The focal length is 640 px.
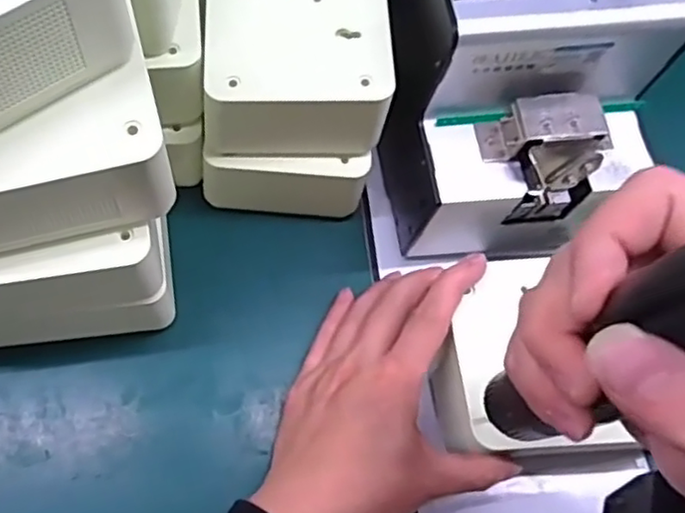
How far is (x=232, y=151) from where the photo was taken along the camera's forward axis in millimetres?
379

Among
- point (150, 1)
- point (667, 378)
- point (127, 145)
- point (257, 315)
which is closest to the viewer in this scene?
point (667, 378)

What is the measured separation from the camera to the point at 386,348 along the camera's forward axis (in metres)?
0.358

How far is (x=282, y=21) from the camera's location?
1.194ft

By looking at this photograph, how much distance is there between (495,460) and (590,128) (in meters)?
0.183

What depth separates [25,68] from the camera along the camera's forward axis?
23.1cm

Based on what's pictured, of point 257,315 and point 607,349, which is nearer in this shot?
point 607,349

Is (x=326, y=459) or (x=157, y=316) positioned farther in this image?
(x=157, y=316)

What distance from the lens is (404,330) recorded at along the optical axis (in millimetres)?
360

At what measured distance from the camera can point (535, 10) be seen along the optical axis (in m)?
0.342

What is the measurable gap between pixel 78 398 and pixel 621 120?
0.357 meters

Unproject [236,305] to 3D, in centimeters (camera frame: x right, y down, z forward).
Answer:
(-7.2, 3.3, 42.1)

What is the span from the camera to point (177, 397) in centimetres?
38.8

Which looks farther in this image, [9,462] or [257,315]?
[257,315]

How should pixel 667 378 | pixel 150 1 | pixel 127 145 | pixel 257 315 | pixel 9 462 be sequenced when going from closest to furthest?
pixel 667 378 → pixel 127 145 → pixel 150 1 → pixel 9 462 → pixel 257 315

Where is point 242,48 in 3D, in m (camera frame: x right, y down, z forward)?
(-0.057, -0.115, 0.353)

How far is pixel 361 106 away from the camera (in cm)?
35.7

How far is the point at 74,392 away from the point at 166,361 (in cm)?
6.0

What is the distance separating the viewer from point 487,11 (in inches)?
13.27

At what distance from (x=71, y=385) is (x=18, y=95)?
7.80 inches

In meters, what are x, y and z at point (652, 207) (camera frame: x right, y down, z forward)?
(0.086, -0.014, 0.208)

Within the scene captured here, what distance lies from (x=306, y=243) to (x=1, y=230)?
0.718 ft

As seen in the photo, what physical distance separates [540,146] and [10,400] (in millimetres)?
337
